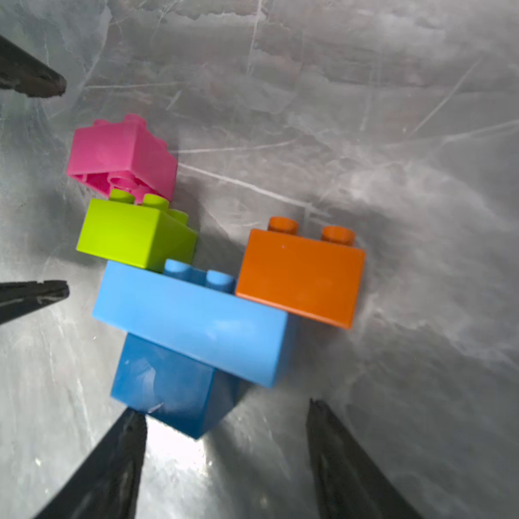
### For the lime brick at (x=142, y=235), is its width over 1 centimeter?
yes

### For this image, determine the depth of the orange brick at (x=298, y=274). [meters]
About 0.073 meters.

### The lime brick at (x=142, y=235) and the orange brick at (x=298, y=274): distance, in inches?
Roughly 1.9 inches in a straight line.

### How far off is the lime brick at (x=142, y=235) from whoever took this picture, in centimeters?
Roughly 9.0 centimeters.

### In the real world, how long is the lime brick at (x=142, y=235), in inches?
Around 1.6 inches long.

